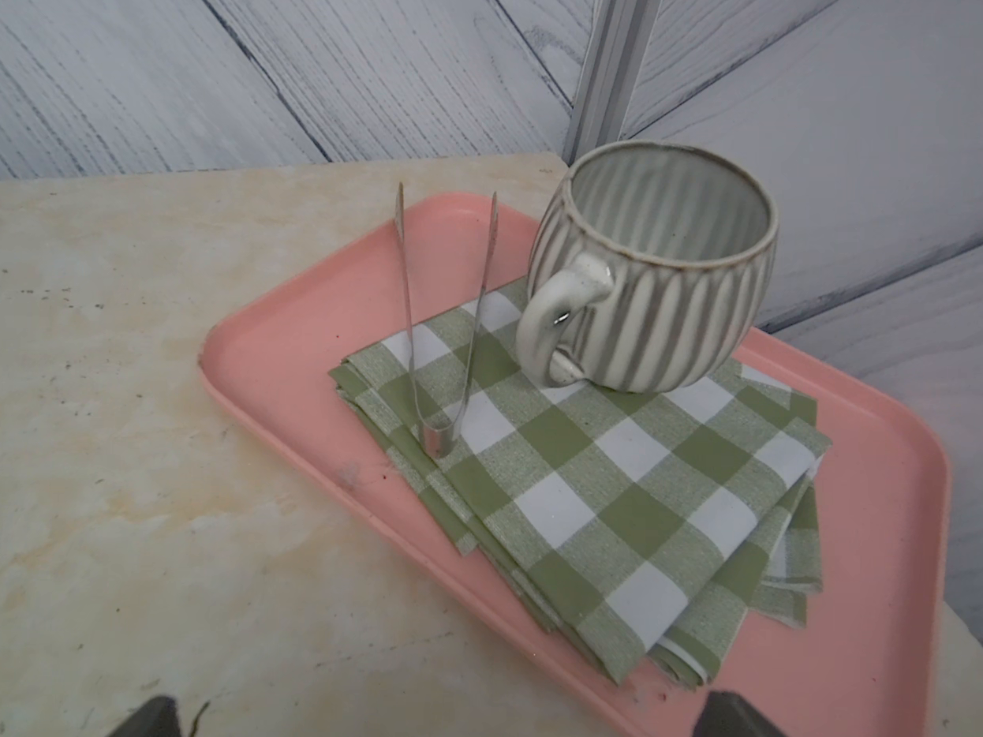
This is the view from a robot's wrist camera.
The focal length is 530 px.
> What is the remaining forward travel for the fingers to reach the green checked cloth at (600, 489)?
10.5cm
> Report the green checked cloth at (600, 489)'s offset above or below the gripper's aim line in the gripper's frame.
down 3.5cm
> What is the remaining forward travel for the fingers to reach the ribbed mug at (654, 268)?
13.3cm
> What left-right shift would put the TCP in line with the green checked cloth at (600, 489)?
right 5.8cm
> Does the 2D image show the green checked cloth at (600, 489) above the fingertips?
yes
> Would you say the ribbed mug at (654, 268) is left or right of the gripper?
right
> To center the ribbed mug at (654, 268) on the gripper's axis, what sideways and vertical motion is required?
right 7.5cm; up 3.8cm
